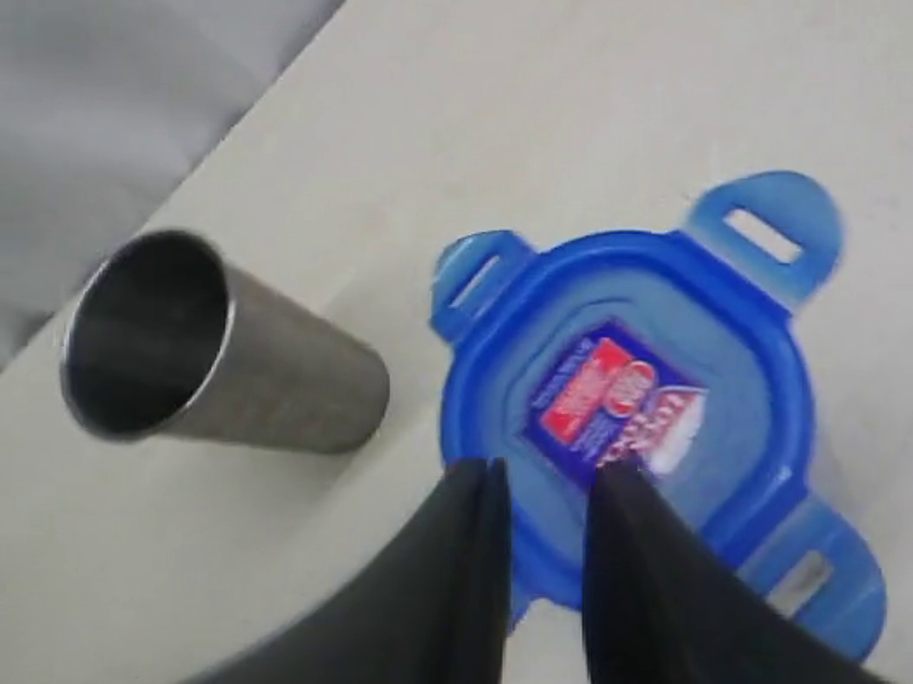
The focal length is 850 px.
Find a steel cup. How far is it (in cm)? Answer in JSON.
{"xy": [217, 366], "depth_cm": 30.7}
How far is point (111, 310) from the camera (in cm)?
35.8
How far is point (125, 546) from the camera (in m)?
0.483
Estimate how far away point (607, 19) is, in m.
0.430
